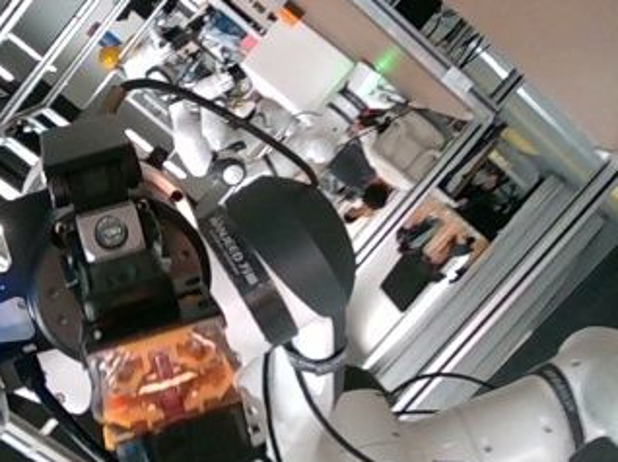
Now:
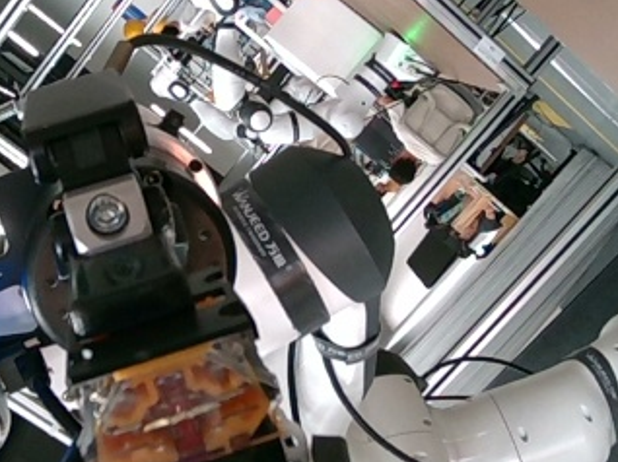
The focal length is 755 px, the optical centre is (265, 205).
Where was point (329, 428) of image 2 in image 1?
[301, 436]
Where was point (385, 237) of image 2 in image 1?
[347, 257]
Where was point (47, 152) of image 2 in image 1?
[63, 182]
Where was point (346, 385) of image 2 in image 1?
[317, 396]
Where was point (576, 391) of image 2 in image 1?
[536, 404]
